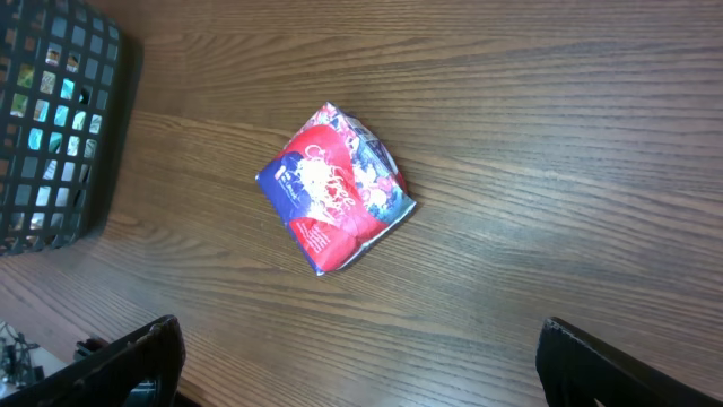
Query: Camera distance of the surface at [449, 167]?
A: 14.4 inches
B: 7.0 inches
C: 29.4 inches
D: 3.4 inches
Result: A
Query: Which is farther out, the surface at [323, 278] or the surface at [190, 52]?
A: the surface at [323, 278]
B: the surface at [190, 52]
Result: B
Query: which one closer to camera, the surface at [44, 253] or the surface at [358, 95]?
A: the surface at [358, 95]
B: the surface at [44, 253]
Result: A
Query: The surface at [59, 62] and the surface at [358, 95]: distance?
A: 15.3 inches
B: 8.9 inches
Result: A
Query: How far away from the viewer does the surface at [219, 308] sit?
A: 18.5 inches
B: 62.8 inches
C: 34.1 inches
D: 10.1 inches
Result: A
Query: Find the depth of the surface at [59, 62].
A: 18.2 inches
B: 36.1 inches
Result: A
